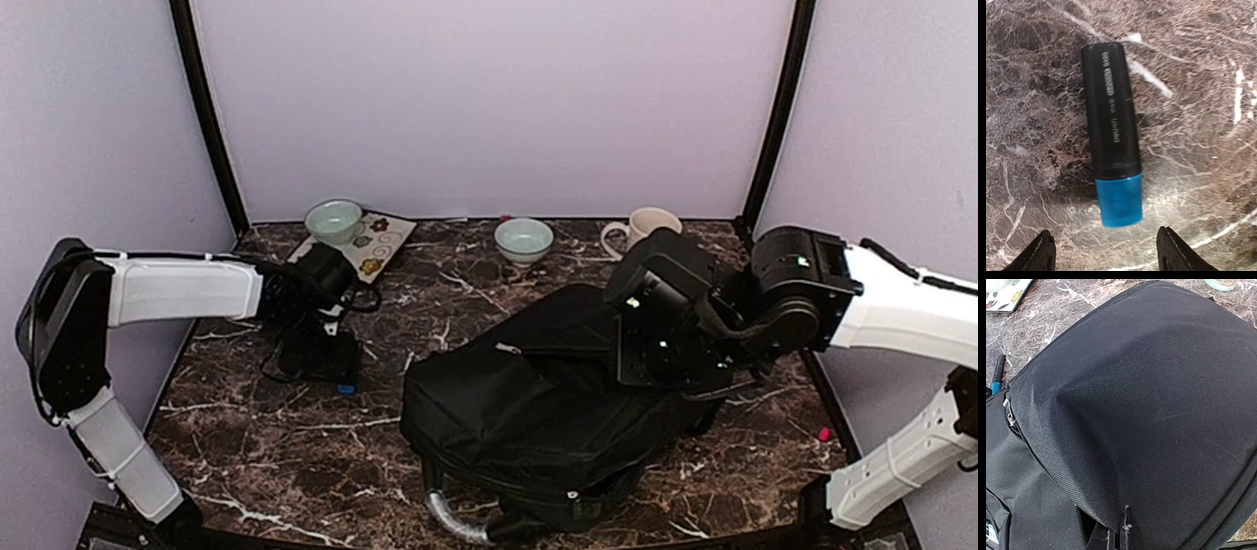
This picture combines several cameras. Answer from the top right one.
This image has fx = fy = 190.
[request] For this image, determine the depth of the black marker at (1112,135).
[reply] about 9.9 cm
[request] For this image, determine the depth of the spot at pixel (1113,118).
[reply] about 9.8 cm
[request] For this image, determine the depth of the spot at pixel (993,194).
[reply] about 11.2 cm
